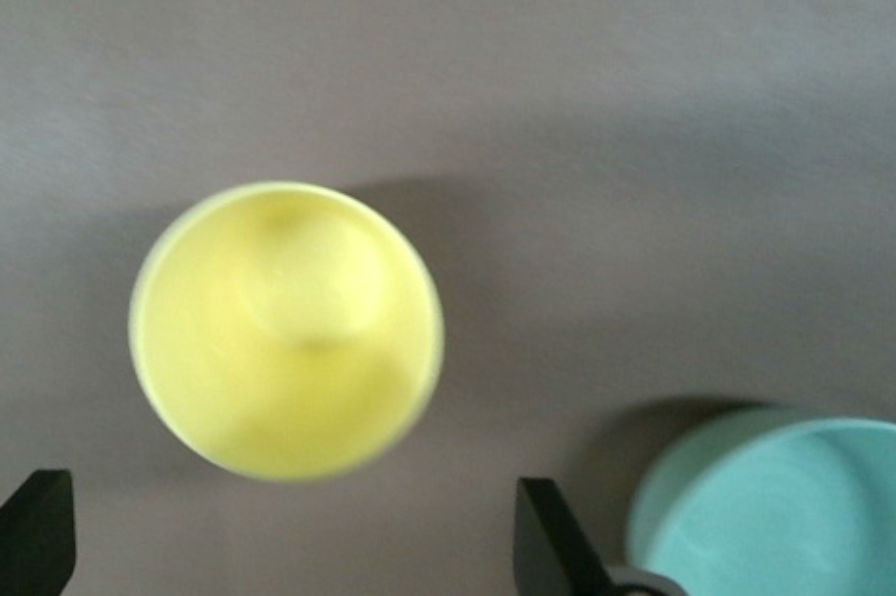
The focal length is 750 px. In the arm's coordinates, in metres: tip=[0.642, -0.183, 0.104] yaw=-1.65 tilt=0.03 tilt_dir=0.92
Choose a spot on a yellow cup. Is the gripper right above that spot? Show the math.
Yellow cup: at (287, 324)
Going straight down, the gripper lands at: (305, 473)
Offset right in the picture ≈ -0.012 m
Offset up in the picture ≈ 0.024 m
Picture right, in the arm's axes = (cos(yaw), sin(yaw)) = (cos(-1.65), sin(-1.65)) = (-0.079, -0.997)
Picture up, in the arm's axes = (-sin(yaw), cos(yaw)) = (0.997, -0.079)
Move = offset right * picture right + offset up * picture up = -0.012 * (-0.079, -0.997) + 0.024 * (0.997, -0.079) = (0.025, 0.010) m
New position = tip + move = (0.642, -0.183) + (0.025, 0.010) = (0.667, -0.173) m
Length of the move = sqrt(0.025^2 + 0.010^2) = 0.027 m
Lined up (within 0.02 m)? 0.027 >= 0.02, so no
